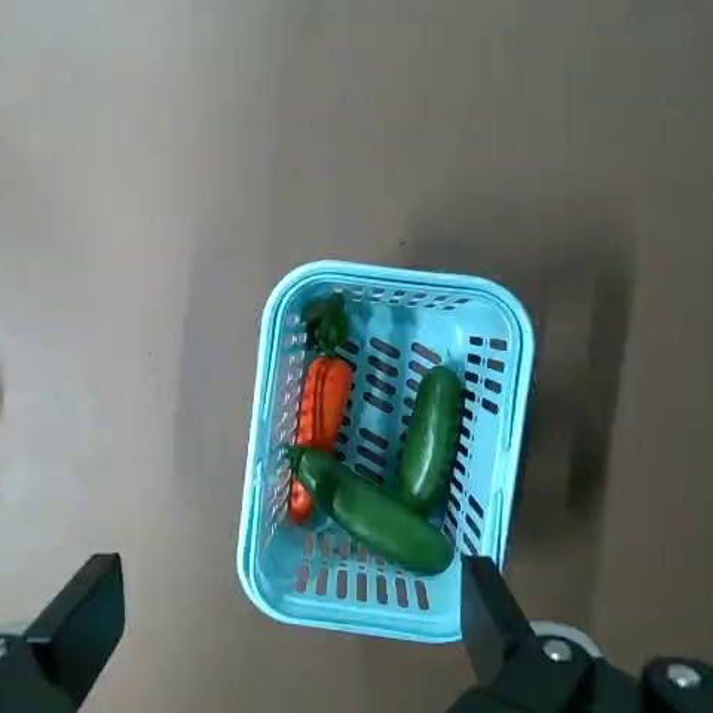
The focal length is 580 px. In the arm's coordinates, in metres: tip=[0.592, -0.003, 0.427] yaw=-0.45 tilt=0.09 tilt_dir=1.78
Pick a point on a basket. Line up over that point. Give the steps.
Basket: pixel (274, 373)
Where the gripper would land: (342, 398)
Gap right in the image ≈ -0.047 m
Gap up in the image ≈ 0.032 m
Image right, in the arm's axes = (cos(yaw), sin(yaw)) = (cos(-0.45), sin(-0.45)) = (0.900, -0.435)
Image up, in the arm's axes = (-sin(yaw), cos(yaw)) = (0.435, 0.900)
Move = gap right * image right + gap up * image up = -0.047 * (0.900, -0.435) + 0.032 * (0.435, 0.900) = (-0.028, 0.049) m
Goal = tip + move = (0.592, -0.003) + (-0.028, 0.049) = (0.564, 0.046) m
Length of the move = sqrt((-0.028)^2 + 0.049^2) = 0.056 m
Already lined up (within 0.02 m)? 0.056 >= 0.02, so no
